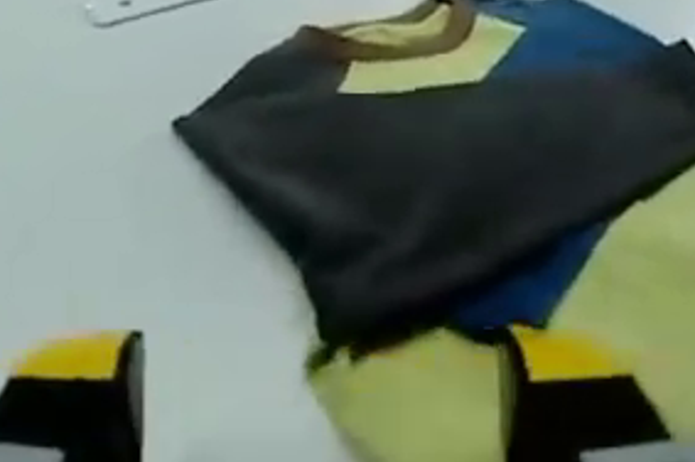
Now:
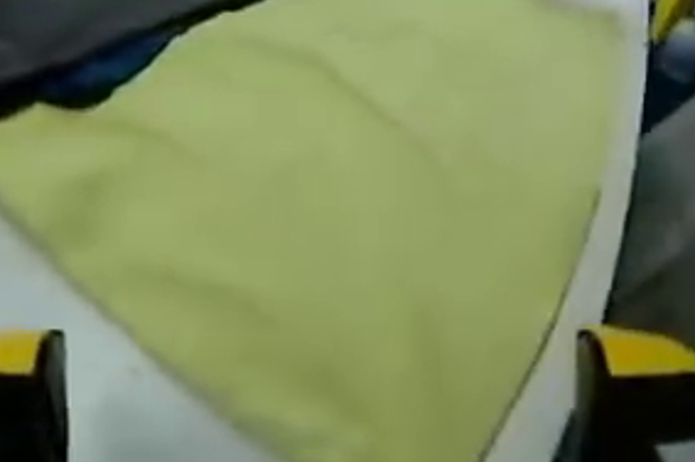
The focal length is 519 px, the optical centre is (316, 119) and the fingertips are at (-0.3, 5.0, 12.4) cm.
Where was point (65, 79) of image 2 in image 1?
[481, 302]
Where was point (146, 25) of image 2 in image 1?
[566, 222]
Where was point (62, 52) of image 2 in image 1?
[472, 257]
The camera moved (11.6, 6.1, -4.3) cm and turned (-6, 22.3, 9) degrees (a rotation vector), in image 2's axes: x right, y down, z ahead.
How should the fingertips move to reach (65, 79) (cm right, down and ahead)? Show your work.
Same point in image 1: (481, 302)
Lens distortion: too large to triangulate
Estimated depth ~ 22.7 cm
Right of the camera ~ -12.0 cm
Down from the camera ~ -1.9 cm
From the fingertips = (right, down, depth) - fingertips = (-12.0, -1.9, 22.7) - (-0.3, 5.0, 12.4) = (-11.7, -6.9, 10.3) cm
Between the fingers? no
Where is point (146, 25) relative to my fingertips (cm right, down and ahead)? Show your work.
Same point in image 1: (566, 222)
Lens distortion: too large to triangulate
Estimated depth ~ 26.7 cm
Right of the camera ~ -9.2 cm
Down from the camera ~ -5.1 cm
From the fingertips = (right, down, depth) - fingertips = (-9.2, -5.1, 26.7) - (-0.3, 5.0, 12.4) = (-8.9, -10.1, 14.3) cm
Between the fingers? no
